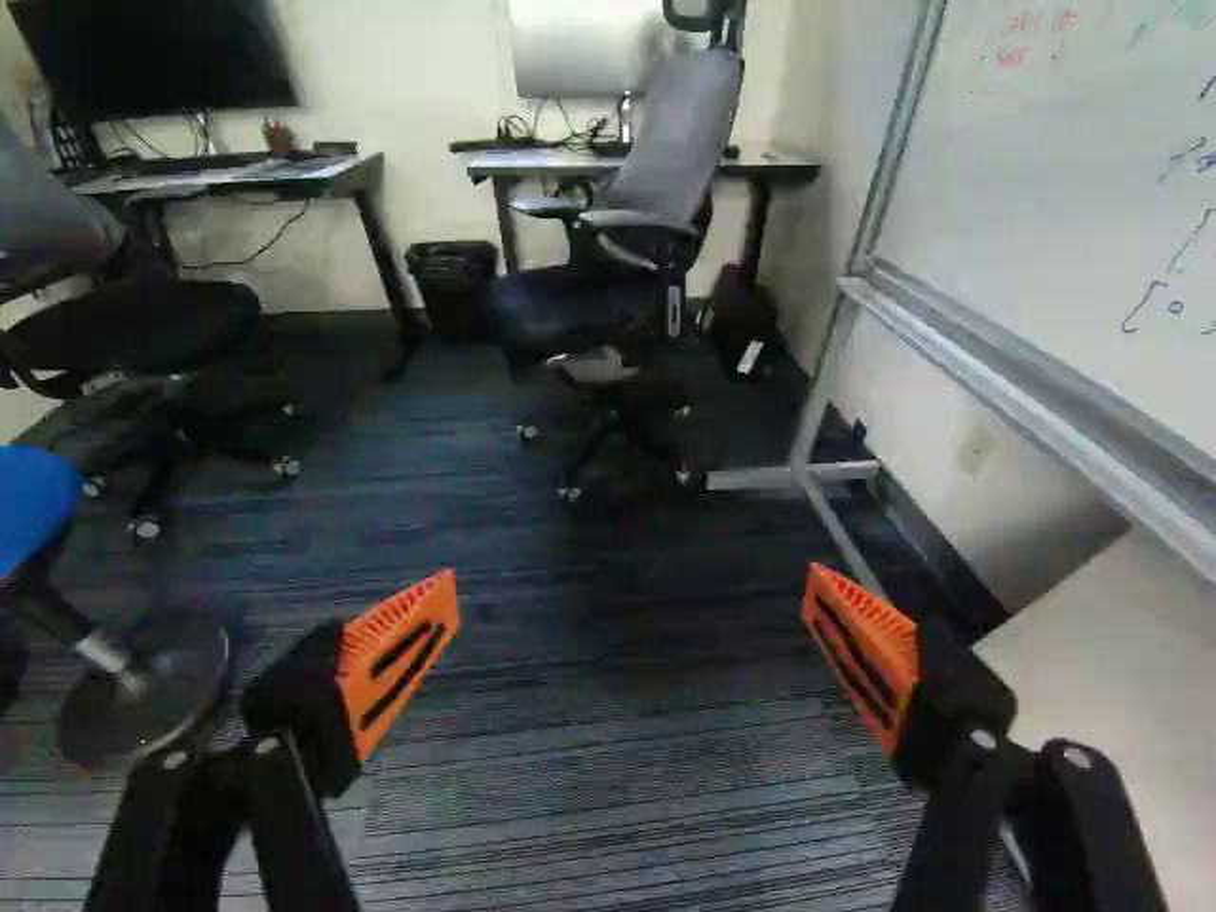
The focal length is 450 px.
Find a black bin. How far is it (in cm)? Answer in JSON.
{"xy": [453, 270], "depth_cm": 196.4}
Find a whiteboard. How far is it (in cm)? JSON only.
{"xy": [1053, 208], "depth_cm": 56.7}
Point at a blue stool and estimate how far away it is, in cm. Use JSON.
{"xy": [154, 683], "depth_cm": 87.0}
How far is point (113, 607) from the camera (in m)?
1.075
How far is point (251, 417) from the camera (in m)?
1.603
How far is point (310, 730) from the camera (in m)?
0.107
